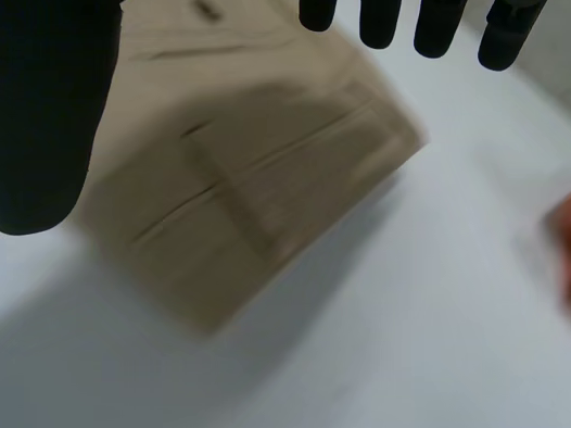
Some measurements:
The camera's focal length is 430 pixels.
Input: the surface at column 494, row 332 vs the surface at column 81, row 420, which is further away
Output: From the camera's viewpoint, the farther of the surface at column 494, row 332 and the surface at column 81, row 420 is the surface at column 494, row 332.
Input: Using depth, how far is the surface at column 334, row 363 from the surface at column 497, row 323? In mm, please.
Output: The real-world distance between the surface at column 334, row 363 and the surface at column 497, row 323 is approximately 114 mm.
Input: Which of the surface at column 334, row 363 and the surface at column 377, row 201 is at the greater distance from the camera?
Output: In terms of distance to the camera, between the surface at column 334, row 363 and the surface at column 377, row 201 the larger belongs to the surface at column 377, row 201.
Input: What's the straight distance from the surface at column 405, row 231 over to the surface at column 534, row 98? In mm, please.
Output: The 3D distance between the surface at column 405, row 231 and the surface at column 534, row 98 comes to 420 mm.
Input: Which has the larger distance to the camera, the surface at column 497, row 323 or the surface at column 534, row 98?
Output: Of the surface at column 497, row 323 and the surface at column 534, row 98, the one sitting further away is the surface at column 534, row 98.
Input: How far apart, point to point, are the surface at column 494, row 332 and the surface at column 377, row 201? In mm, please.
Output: From the surface at column 494, row 332 to the surface at column 377, row 201 it is 96 mm.
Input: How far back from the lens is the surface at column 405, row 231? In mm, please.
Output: The surface at column 405, row 231 is at a depth of 246 mm.
